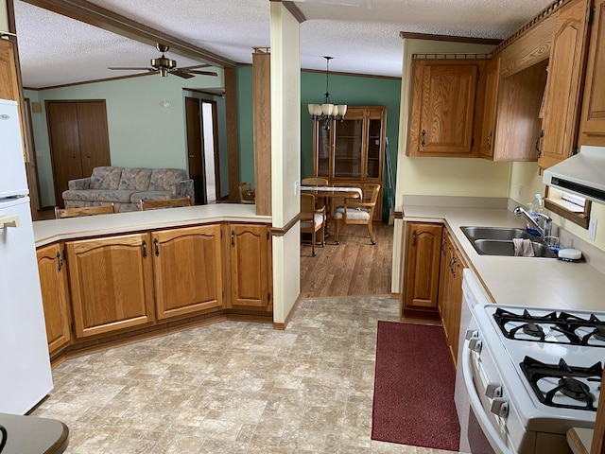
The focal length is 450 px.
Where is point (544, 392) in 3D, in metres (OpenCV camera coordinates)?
(0.62, 0.42, 1.17)

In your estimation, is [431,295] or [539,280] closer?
[539,280]

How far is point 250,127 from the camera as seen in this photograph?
762 cm

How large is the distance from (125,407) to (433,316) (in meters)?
2.35

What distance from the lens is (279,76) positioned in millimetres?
3107

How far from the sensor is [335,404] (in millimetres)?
2543

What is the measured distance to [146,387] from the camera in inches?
106

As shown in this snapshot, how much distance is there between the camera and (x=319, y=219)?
5727 mm

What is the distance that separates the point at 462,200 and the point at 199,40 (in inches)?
138

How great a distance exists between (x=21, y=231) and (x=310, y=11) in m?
2.35

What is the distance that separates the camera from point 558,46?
2.00 meters

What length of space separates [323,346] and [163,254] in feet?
4.31

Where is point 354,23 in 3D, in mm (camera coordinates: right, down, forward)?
(399, -1577, 3521)

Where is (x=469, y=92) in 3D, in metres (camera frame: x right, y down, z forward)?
(1.26, -1.02, 3.43)

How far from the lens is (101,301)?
10.0ft

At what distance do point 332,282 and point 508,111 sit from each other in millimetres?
2335

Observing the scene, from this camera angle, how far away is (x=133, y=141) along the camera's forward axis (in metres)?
8.28

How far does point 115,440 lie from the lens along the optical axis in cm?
223

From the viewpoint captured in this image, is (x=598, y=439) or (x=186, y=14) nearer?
(x=598, y=439)

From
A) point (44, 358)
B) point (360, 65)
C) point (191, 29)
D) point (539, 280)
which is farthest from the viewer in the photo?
point (360, 65)

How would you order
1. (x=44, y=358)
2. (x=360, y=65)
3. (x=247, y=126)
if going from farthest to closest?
(x=247, y=126) > (x=360, y=65) > (x=44, y=358)

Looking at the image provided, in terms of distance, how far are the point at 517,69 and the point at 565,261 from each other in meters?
1.19
